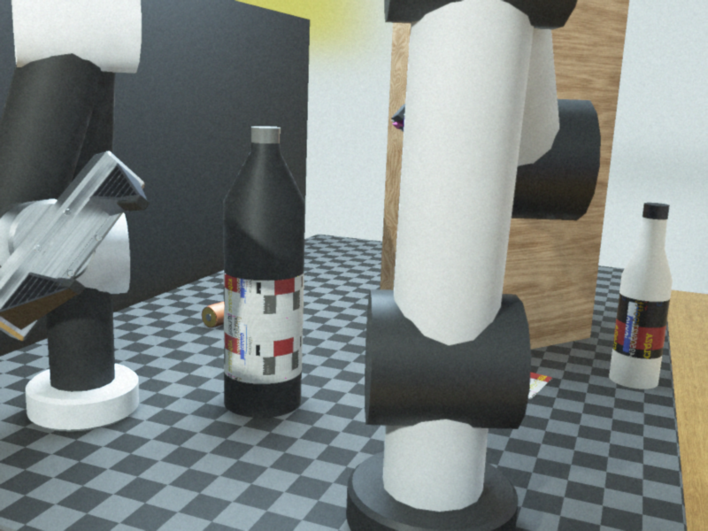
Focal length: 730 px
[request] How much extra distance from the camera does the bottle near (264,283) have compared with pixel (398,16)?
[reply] About 29 centimetres further away.
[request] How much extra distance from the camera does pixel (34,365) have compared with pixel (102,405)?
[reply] About 17 centimetres further away.
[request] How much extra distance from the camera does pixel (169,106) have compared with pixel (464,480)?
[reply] About 72 centimetres further away.
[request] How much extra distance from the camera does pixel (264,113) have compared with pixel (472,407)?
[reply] About 107 centimetres further away.
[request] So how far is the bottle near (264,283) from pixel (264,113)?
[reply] approx 92 centimetres
